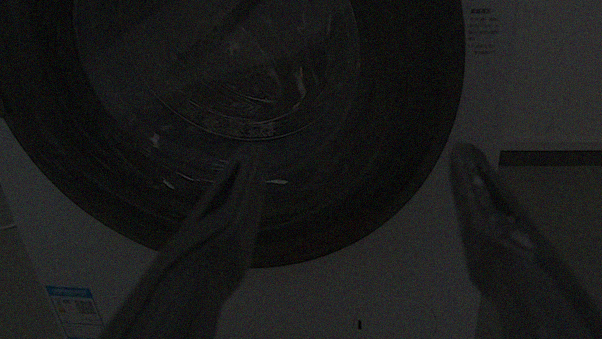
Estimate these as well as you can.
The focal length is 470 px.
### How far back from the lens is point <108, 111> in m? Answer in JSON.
{"value_m": 0.542}

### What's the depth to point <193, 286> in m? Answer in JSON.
{"value_m": 0.081}

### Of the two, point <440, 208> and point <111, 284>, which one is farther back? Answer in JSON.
{"value": "point <111, 284>"}

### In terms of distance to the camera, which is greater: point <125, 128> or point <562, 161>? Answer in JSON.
{"value": "point <562, 161>"}

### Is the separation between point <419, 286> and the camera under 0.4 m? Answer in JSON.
{"value": false}

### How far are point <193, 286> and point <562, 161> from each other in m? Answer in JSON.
{"value_m": 1.244}

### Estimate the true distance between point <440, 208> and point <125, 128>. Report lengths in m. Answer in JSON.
{"value_m": 0.377}

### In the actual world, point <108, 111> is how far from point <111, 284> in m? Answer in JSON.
{"value_m": 0.271}

